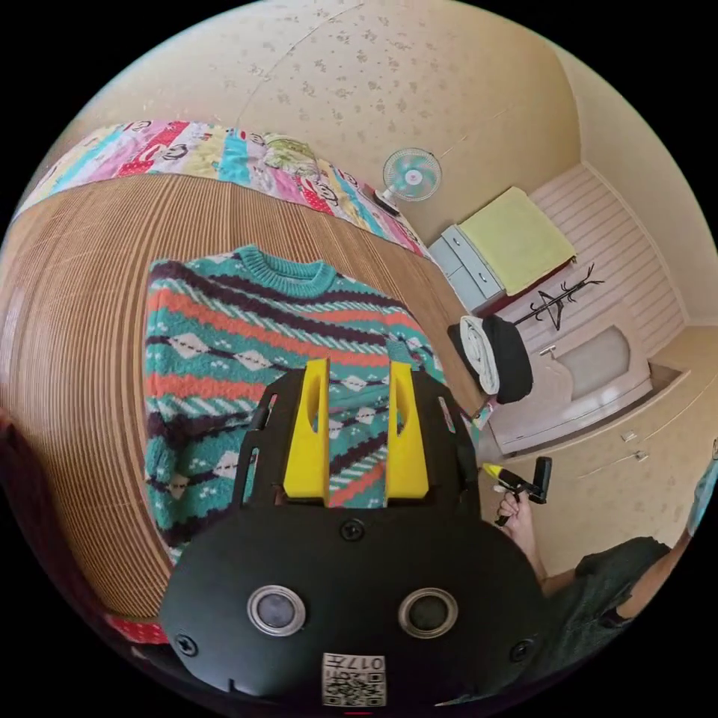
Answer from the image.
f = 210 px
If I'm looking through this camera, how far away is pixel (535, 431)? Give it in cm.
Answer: About 217.8 cm.
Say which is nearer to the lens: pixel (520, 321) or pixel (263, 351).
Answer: Pixel (263, 351).
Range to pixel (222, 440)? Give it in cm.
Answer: About 21.0 cm.
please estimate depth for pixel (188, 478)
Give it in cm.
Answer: About 16.3 cm.
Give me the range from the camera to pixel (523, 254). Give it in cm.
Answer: About 172.3 cm.
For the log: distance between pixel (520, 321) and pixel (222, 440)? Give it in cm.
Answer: About 290.5 cm.
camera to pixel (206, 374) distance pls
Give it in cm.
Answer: About 21.7 cm.
